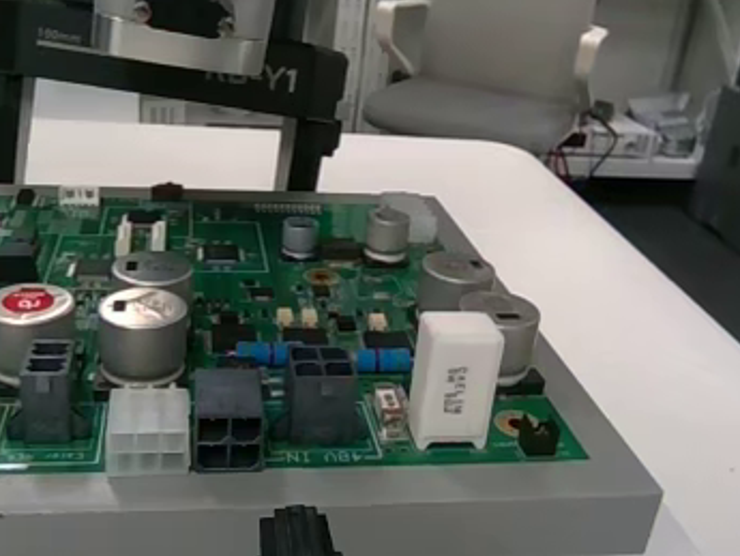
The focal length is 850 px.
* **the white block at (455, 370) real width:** 15 millimetres
